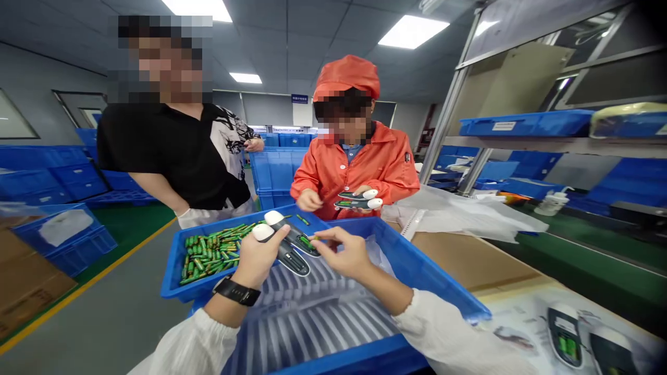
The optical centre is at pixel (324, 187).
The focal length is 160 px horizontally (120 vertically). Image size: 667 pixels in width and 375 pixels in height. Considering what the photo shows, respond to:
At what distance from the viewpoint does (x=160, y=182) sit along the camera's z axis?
654mm

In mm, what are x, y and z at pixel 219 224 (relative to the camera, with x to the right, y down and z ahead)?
(-326, 152, 506)

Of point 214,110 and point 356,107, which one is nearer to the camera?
point 356,107

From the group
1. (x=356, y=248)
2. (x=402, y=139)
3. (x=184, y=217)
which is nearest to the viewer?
(x=356, y=248)

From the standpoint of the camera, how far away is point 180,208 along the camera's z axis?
2.311ft

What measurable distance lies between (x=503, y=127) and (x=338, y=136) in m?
0.522

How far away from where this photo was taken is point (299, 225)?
581 mm

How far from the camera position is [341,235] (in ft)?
0.943

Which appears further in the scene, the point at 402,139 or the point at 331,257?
the point at 402,139

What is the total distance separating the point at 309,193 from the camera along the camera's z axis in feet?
1.656

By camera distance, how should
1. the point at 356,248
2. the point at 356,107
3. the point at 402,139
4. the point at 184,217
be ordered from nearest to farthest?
the point at 356,248 → the point at 356,107 → the point at 402,139 → the point at 184,217

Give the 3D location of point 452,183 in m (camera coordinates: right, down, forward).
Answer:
(0.937, -0.037, 1.184)

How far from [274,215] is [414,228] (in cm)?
64.4

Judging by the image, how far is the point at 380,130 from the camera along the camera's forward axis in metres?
0.572

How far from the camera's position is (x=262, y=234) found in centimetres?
32.1

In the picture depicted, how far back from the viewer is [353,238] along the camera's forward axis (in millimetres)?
285

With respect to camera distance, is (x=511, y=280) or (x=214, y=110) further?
(x=214, y=110)

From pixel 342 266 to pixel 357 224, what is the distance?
38.7 cm

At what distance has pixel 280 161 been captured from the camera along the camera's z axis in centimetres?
84.8

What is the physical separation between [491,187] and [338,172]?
1191mm

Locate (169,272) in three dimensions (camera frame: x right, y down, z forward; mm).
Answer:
(-304, 221, 319)

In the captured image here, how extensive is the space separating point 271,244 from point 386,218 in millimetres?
686

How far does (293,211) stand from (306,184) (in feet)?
0.517
